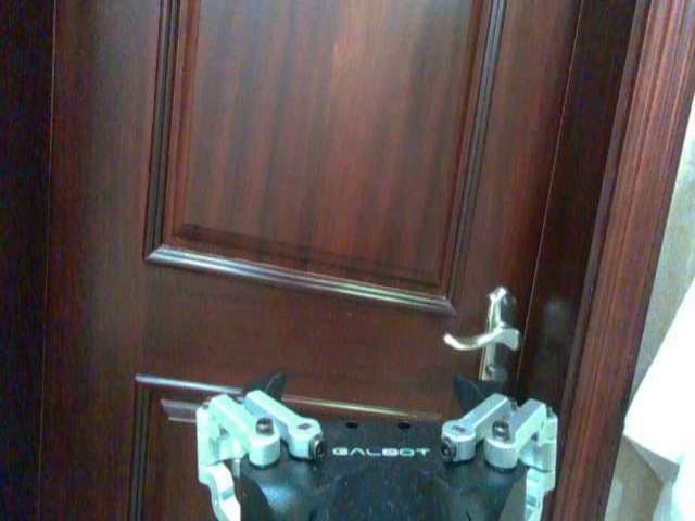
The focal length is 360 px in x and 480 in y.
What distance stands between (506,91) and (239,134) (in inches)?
14.85

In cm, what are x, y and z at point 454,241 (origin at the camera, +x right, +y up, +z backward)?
(14.6, 2.6, -51.9)

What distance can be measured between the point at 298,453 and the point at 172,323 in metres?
0.423

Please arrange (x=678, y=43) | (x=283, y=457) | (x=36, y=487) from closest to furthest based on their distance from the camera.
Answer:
1. (x=283, y=457)
2. (x=678, y=43)
3. (x=36, y=487)

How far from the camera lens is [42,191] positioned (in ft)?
1.408

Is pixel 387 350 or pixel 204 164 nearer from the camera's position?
pixel 204 164

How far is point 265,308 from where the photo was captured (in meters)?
0.498

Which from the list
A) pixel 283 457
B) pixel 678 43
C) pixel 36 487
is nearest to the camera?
pixel 283 457

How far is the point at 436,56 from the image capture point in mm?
489

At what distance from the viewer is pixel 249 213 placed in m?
0.484

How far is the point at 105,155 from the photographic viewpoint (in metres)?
0.452

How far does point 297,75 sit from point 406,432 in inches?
16.55

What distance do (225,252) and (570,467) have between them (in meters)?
0.502

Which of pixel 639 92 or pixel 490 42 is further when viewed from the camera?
pixel 490 42

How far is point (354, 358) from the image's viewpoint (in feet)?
1.703

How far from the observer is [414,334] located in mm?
524

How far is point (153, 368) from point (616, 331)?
0.608 m

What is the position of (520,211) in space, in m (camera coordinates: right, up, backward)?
(0.246, 0.060, -0.524)

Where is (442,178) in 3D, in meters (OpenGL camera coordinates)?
(0.126, 0.093, -0.508)

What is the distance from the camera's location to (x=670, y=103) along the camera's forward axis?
414 mm

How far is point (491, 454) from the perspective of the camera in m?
0.131

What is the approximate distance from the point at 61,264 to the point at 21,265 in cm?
4.6

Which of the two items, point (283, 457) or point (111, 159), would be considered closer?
point (283, 457)
